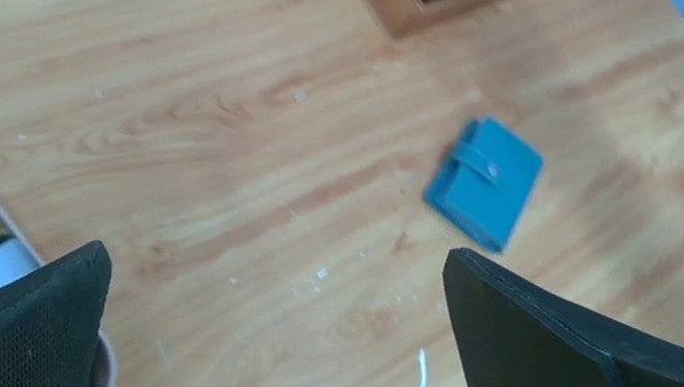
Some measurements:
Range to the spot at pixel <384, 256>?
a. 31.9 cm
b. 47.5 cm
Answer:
b. 47.5 cm
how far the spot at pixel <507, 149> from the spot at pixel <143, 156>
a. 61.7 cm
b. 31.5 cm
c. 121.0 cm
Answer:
b. 31.5 cm
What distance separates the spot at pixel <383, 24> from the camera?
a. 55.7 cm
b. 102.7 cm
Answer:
a. 55.7 cm
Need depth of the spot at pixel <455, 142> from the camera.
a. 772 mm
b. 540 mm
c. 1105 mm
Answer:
b. 540 mm
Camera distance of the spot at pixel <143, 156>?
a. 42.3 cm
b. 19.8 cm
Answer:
a. 42.3 cm
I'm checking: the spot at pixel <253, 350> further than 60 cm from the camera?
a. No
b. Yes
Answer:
a. No
